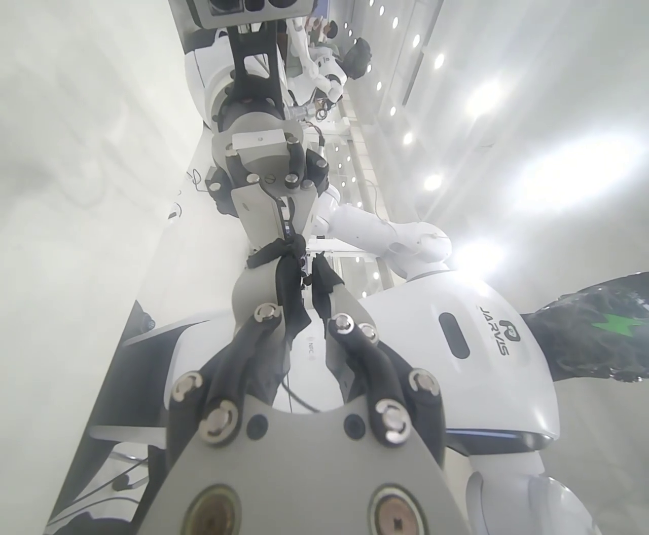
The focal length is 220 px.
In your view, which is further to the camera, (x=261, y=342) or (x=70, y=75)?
(x=70, y=75)

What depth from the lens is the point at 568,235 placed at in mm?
2631

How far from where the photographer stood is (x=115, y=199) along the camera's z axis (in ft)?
0.952

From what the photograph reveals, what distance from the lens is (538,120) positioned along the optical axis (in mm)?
2831

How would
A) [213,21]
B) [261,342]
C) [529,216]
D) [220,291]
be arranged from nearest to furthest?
[261,342]
[213,21]
[220,291]
[529,216]

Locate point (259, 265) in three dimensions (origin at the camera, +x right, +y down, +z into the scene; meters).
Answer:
(-0.028, 0.000, 0.120)

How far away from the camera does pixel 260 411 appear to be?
0.202ft

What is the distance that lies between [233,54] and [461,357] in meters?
0.431

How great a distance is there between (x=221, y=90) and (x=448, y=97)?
5.280 metres

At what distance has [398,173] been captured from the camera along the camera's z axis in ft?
16.434

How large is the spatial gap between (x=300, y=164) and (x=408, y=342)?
1.081ft

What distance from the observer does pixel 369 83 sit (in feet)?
18.270

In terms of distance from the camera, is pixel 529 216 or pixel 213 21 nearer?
pixel 213 21

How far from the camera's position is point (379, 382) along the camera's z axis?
2.65 inches

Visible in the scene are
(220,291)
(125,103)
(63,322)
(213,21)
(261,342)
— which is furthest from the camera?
(220,291)

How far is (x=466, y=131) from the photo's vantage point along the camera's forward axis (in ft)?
12.181

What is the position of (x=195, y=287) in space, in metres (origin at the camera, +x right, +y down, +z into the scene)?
(-1.037, 0.190, 2.005)

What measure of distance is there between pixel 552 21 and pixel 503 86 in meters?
0.646

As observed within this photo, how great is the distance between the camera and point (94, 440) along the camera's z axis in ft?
1.933

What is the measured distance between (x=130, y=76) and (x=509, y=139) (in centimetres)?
440.4

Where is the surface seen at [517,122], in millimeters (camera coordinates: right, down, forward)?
(2774, -1925, 3047)

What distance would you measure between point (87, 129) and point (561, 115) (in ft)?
13.927
